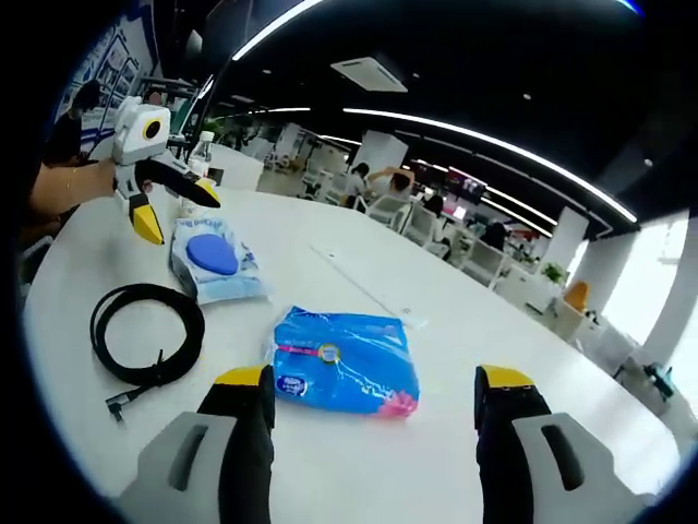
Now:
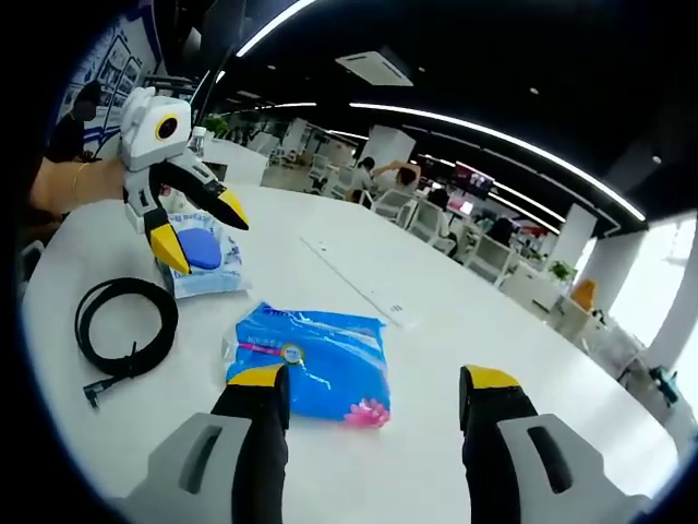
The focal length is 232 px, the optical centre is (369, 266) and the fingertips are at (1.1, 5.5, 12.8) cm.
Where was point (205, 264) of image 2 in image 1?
[222, 270]
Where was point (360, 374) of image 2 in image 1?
[391, 369]
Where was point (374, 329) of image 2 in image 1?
[398, 328]
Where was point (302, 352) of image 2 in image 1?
[339, 351]
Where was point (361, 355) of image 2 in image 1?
[393, 351]
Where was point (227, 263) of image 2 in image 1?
[244, 269]
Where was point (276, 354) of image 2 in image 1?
[313, 354]
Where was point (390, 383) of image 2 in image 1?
[419, 376]
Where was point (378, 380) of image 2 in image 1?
[408, 373]
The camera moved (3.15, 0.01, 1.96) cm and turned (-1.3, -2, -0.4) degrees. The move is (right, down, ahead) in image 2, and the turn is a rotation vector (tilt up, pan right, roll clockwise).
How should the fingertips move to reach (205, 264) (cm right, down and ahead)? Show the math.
In image 1: (222, 270)
Lens distortion: too large to triangulate
Depth ≈ 24.1 cm
Right of the camera ≈ -20.9 cm
Down from the camera ≈ -0.2 cm
From the fingertips = (right, down, depth) - fingertips = (-20.9, -0.2, 24.1) - (1.1, 5.5, 12.8) = (-22.0, -5.7, 11.3) cm
Between the fingers? no
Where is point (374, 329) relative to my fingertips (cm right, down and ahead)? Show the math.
In image 1: (398, 328)
Lens distortion: small
Corrected for the turn = (398, 328) rotated by (1.3, 2, 0.4) degrees = (406, 323)
Parallax in x = 406 - 374 = 32 px
Pixels from centre = 406 - 369 = 37 px
Depth = (focal length * move right - pixels from centre * move ahead) / parallax = (232 * 3.15 - 37 * 1.96) / 32 = (730.8 - 72.52) / 32 = 658.28 / 32 = 20.6 cm
Right of the camera = (x - centre x) * depth / focal length = (374 - 369) * 20.6 / 232 = 0.4 cm
Down from the camera = (y - centre y) * depth / focal length = (329 - 266) * 20.6 / 232 = 5.6 cm
From the fingertips = (right, down, depth) - fingertips = (0.4, 5.6, 20.6) - (1.1, 5.5, 12.8) = (-0.7, 0.1, 7.8) cm
Between the fingers? no
